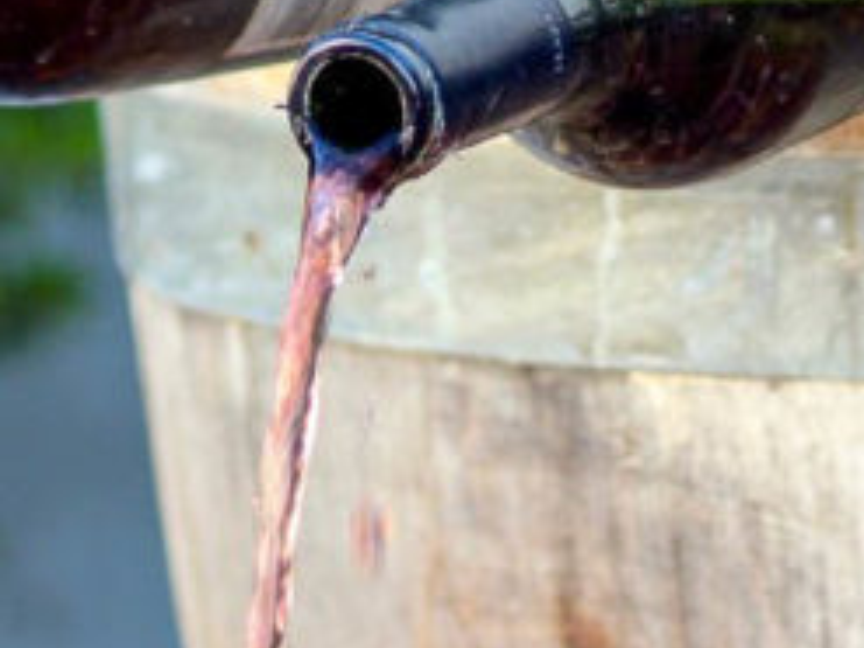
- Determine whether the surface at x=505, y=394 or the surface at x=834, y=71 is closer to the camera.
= surface at x=834, y=71
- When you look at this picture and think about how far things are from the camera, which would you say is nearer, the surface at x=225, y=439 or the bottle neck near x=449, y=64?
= bottle neck near x=449, y=64
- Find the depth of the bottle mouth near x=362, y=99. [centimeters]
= 89.7
